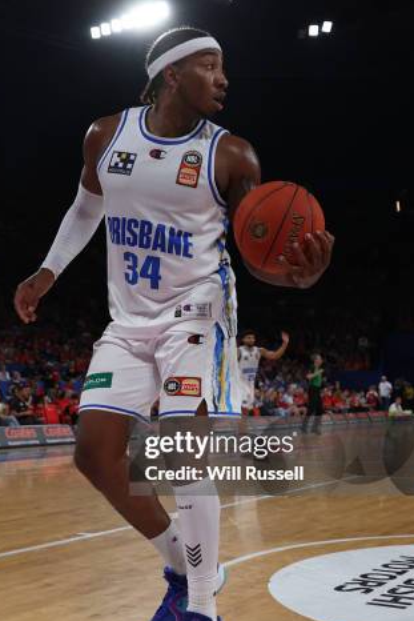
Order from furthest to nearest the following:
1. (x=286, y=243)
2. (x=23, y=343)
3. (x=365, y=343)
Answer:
(x=365, y=343), (x=23, y=343), (x=286, y=243)

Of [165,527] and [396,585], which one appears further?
[396,585]

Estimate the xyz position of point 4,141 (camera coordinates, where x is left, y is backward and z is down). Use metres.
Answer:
(5.44, -19.89, -4.53)

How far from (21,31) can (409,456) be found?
33.9 feet

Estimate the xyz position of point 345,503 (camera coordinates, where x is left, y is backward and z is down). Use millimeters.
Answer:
(-1137, -6099, 1580)

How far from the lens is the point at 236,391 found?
2.67m

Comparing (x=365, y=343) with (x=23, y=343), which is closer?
(x=23, y=343)

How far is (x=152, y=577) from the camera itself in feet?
11.9

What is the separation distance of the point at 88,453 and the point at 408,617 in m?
1.43

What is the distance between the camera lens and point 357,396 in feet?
76.3

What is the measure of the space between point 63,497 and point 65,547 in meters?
2.34

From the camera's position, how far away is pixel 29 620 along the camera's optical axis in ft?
9.43

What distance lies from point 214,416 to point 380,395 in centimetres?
2223

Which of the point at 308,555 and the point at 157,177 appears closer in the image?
the point at 157,177

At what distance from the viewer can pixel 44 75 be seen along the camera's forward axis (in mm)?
17511

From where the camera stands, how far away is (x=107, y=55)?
1655 centimetres

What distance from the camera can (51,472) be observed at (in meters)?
8.96

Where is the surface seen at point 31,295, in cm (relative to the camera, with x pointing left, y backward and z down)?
(71, -296, -6)

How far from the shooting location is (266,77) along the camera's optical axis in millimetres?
19898

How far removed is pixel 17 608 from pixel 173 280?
1552mm

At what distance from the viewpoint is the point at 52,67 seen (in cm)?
1728

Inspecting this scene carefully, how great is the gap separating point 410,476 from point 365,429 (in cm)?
933

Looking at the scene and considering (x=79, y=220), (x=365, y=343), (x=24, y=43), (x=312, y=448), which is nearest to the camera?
(x=79, y=220)
